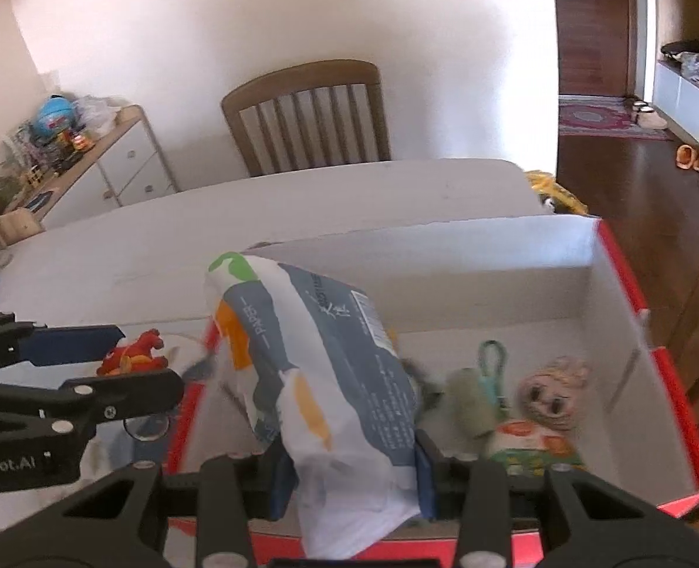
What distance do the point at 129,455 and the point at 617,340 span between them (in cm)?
41.2

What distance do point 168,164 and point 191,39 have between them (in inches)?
18.36

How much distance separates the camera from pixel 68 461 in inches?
4.20

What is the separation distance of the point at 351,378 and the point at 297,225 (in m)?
0.45

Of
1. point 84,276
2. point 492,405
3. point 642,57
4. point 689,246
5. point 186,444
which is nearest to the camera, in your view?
point 186,444

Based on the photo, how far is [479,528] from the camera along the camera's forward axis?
6.3 cm

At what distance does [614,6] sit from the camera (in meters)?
2.00

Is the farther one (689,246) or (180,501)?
(689,246)

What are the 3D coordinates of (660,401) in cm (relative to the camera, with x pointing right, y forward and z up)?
(16.9, 18.7, -5.8)

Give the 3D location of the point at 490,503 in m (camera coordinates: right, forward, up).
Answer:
(0.027, 0.071, -0.040)

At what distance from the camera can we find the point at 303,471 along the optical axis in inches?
3.97

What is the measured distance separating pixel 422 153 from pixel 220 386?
1209 millimetres

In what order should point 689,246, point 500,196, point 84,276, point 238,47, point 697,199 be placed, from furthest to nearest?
point 697,199
point 689,246
point 238,47
point 84,276
point 500,196

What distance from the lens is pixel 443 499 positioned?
0.09 meters

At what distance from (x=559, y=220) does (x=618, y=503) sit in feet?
0.85

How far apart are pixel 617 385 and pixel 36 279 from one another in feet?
2.83

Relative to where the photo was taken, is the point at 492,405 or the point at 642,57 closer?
the point at 492,405

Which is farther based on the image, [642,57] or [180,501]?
[642,57]

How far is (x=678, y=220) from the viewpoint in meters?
1.53

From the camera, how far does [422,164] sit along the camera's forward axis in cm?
59.8

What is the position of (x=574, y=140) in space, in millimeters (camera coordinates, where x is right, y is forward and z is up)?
(1242, 2131, 838)

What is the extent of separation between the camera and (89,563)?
1.79 inches

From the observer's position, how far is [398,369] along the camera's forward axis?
130 millimetres
